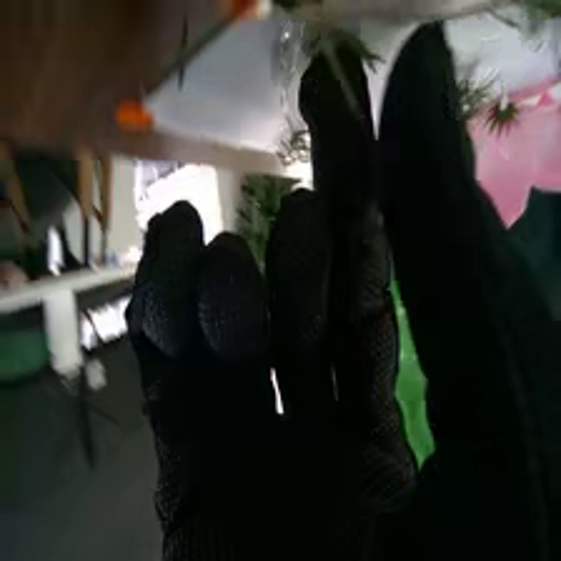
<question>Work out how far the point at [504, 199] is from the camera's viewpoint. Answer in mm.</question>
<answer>182</answer>
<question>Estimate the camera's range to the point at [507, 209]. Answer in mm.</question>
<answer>181</answer>
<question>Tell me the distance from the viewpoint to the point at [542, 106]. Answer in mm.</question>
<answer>177</answer>
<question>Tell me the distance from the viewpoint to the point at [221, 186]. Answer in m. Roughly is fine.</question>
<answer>2.68</answer>
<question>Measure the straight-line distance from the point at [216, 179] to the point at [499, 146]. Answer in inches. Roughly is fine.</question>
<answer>102</answer>
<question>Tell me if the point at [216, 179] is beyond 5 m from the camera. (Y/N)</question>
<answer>N</answer>
